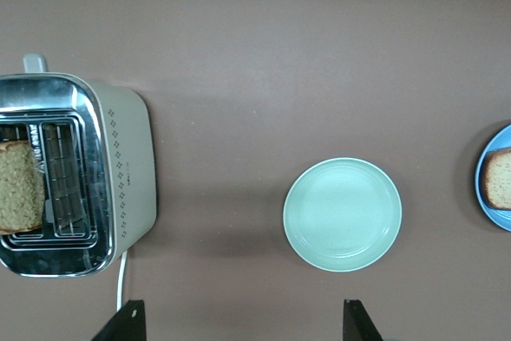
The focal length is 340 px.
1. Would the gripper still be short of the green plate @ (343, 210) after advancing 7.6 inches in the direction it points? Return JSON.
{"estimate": true}
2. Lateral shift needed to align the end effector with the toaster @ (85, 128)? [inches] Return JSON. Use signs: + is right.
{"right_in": -7.9}
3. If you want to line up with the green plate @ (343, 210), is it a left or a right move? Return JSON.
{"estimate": "right"}
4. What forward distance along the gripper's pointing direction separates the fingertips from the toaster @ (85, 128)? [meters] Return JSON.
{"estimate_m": 0.233}
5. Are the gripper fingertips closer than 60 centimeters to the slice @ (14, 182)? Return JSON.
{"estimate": true}
